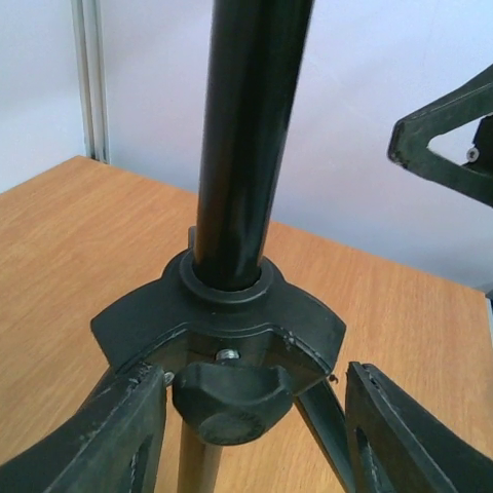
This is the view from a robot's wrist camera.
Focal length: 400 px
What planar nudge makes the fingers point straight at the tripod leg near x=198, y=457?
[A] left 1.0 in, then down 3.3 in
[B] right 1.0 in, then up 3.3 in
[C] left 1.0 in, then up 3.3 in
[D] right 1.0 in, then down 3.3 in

[A]

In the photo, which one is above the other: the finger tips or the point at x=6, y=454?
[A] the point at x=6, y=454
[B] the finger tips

[B]

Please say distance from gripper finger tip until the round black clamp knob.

0.5 in

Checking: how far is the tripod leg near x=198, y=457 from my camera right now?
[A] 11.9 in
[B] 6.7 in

[B]

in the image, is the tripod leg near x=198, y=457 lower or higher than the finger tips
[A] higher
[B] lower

[B]

